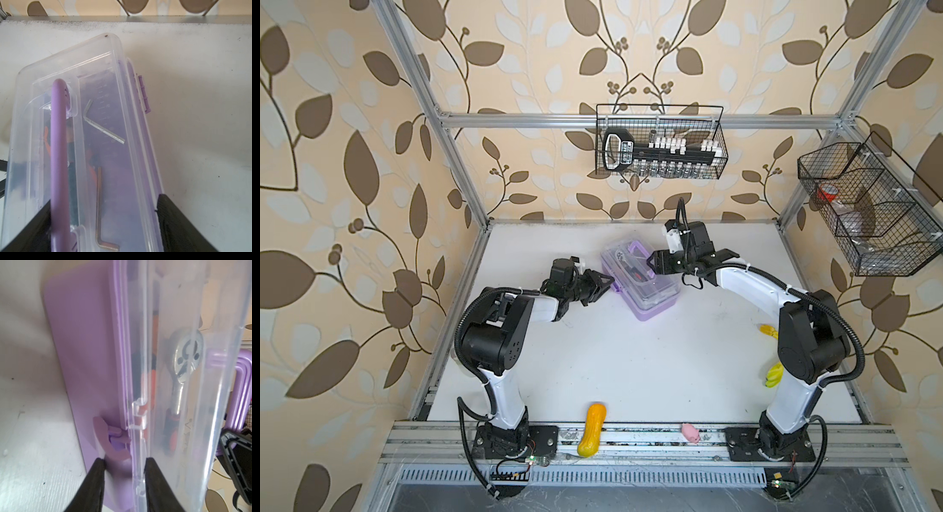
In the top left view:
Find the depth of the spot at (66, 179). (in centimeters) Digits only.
8.0

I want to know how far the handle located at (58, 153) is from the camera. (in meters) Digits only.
0.082

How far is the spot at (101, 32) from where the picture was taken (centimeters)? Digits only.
32.5

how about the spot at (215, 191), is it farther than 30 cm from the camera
no

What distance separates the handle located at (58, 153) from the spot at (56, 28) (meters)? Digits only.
0.422

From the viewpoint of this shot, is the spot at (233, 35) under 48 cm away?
yes

